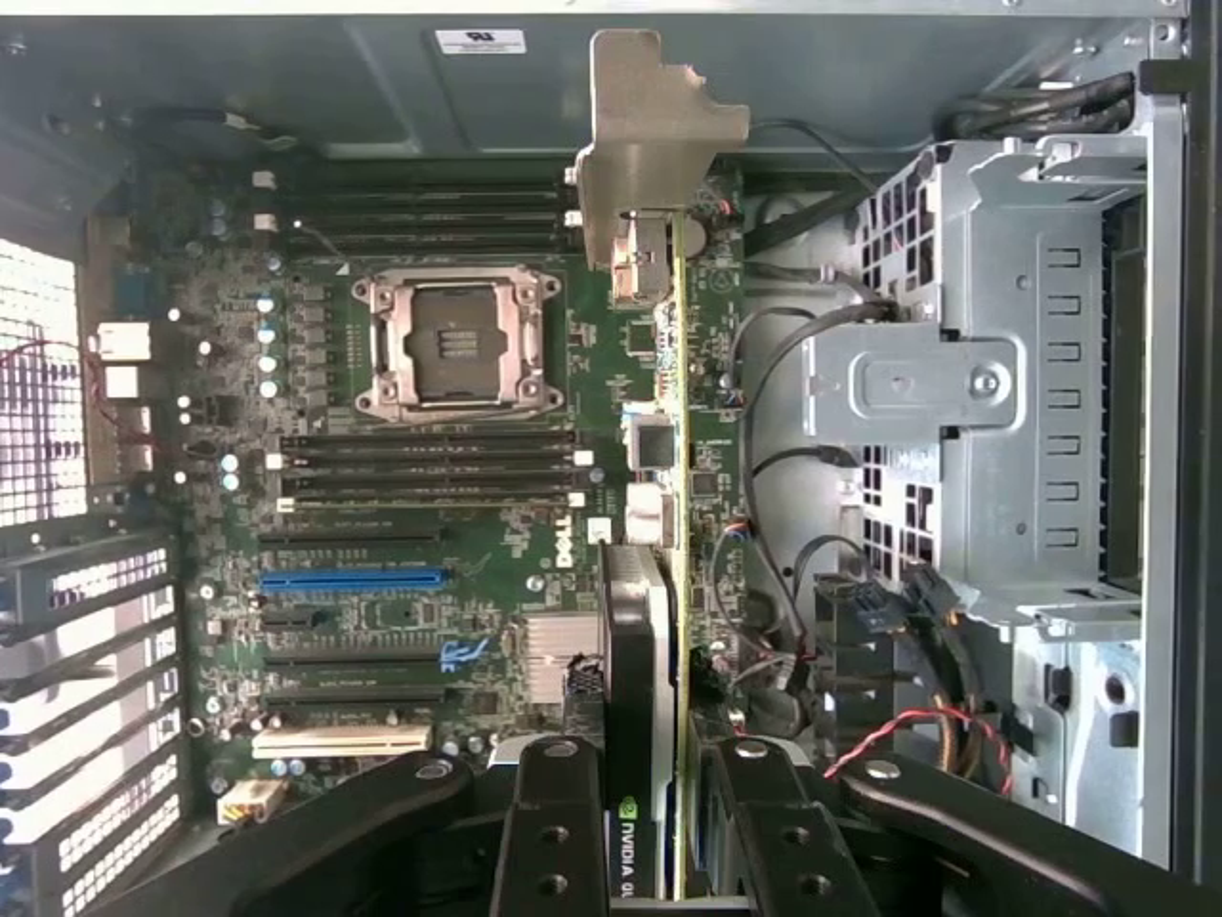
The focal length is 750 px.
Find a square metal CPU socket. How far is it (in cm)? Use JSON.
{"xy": [455, 333], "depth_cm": 37.2}
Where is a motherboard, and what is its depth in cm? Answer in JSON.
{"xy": [422, 415], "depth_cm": 37.3}
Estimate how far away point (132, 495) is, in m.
0.359
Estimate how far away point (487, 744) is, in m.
0.384
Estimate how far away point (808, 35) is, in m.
0.251
